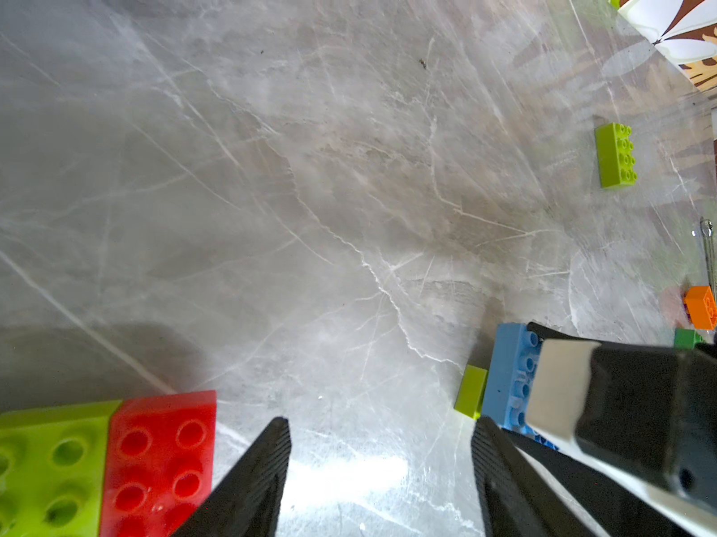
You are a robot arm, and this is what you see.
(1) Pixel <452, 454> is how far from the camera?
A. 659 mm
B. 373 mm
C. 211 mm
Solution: C
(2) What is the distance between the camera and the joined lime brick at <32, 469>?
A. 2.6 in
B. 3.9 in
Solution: B
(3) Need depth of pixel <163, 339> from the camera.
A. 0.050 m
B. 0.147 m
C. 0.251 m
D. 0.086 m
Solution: B
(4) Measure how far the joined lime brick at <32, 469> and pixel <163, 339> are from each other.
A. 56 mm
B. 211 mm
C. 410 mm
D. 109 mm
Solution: A
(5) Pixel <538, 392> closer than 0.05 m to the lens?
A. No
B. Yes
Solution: A
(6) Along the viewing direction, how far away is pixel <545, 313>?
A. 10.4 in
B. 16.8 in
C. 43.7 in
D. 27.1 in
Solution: A
